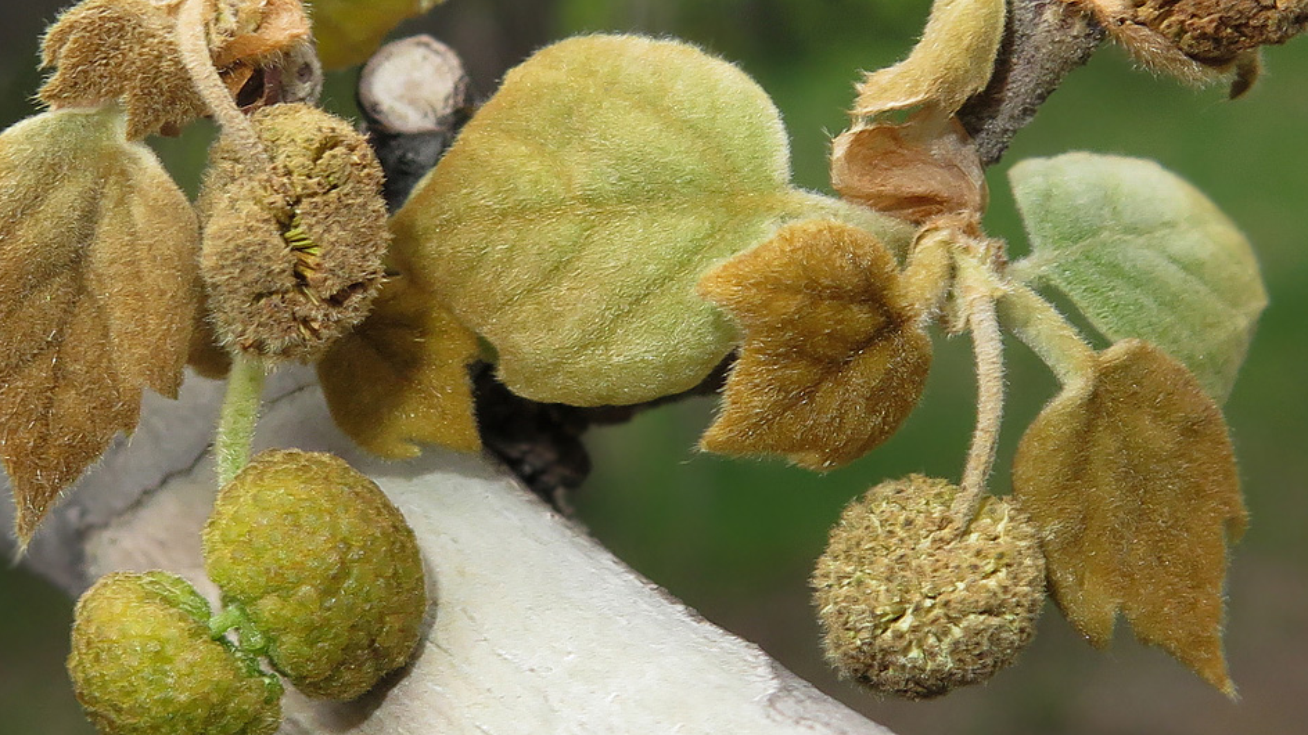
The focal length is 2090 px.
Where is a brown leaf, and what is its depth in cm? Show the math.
Pixel: (65, 296)
Edge pixels: (24, 541), (90, 114)
Span in pixels = sqrt((90 - 24)^2 + (541 - 114)^2) = 432 px
True span: about 1.7 cm
Distance from the camera = focal length * true span / span in pixels = 2090 * 1.7 / 432 = 8.2 cm
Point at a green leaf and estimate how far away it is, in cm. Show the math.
Pixel: (600, 215)
Edge pixels: (484, 338), (740, 72)
Span in pixels = sqrt((740 - 484)^2 + (338 - 72)^2) = 369 px
True span: about 1.5 cm
Distance from the camera = focal length * true span / span in pixels = 2090 * 1.5 / 369 = 8.5 cm
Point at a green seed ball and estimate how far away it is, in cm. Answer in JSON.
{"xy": [317, 570], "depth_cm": 7.6}
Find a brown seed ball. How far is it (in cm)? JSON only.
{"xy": [291, 234], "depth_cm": 7.8}
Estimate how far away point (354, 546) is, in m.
0.077
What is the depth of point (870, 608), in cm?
7.8
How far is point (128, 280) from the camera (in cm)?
8.1
